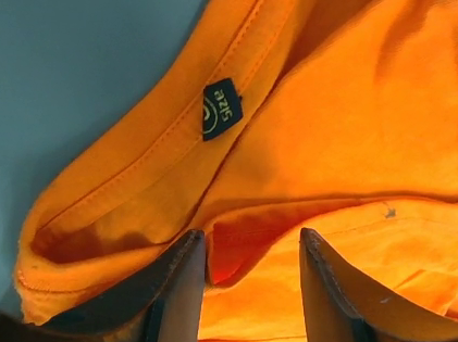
the black neck label located at (221, 109) estimated length (centimetres): 1.7
the black neck label located at (221, 109) width estimate (centimetres): 1.1
the collar located at (251, 250) depth value (centimetres): 17.1
